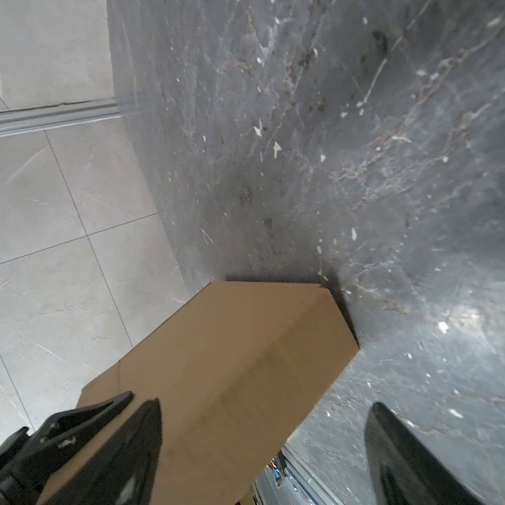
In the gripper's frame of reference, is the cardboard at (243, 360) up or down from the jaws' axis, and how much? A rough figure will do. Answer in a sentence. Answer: The gripper's vertical error to the cardboard at (243, 360), expressed in its own frame, is 5 cm down.
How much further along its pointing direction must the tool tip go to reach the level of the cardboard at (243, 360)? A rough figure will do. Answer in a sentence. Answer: Counting only the direction the gripper points, the cardboard at (243, 360) is ahead of the jaw tips by 7 cm.
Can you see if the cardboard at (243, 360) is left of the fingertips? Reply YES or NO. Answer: YES
